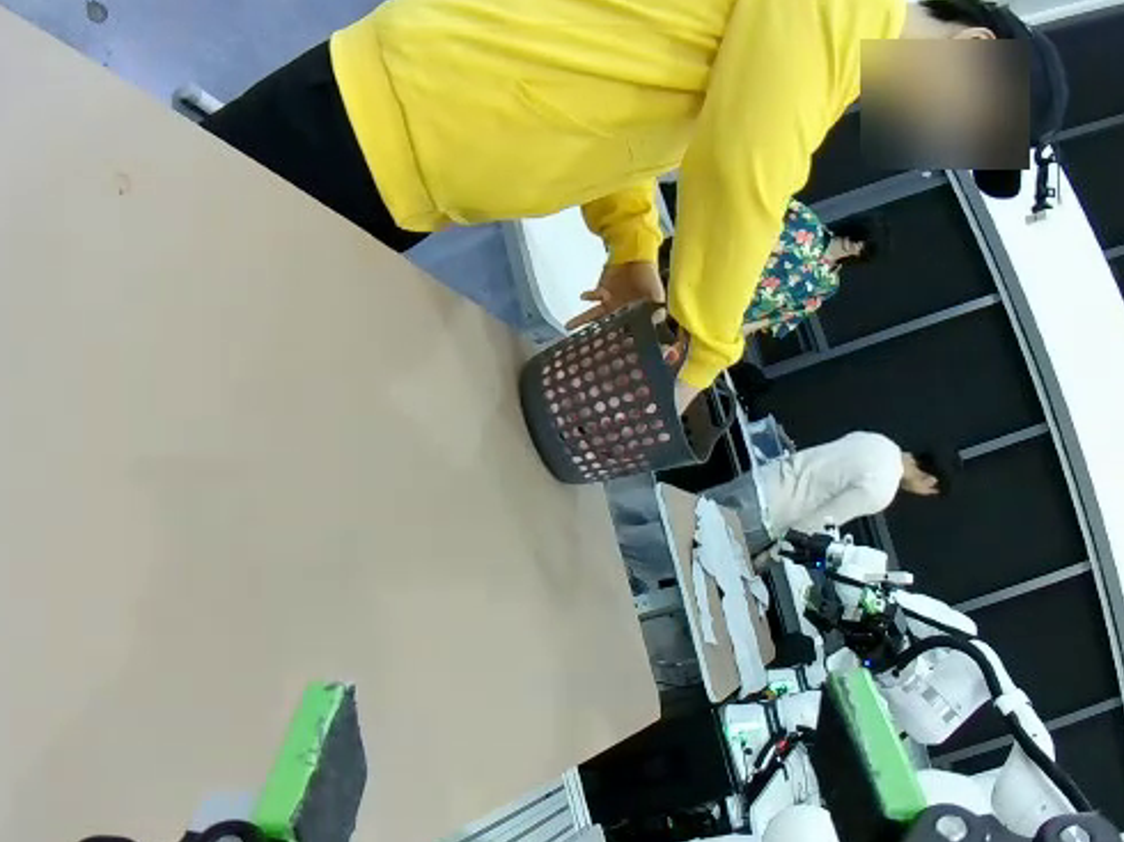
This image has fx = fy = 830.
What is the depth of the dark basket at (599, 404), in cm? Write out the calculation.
Actual size ≈ 20.6 cm
Opposite edges: (582, 331), (654, 470)
Apparent size = √((654 − 582)² + (470 − 331)²) = 157 px
Depth = focal length × actual size ÷ apparent size = 830 × 20.6 ÷ 157 = 108.9 cm
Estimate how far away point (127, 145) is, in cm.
50.8
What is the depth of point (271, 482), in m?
0.576
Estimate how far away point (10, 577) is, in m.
0.347
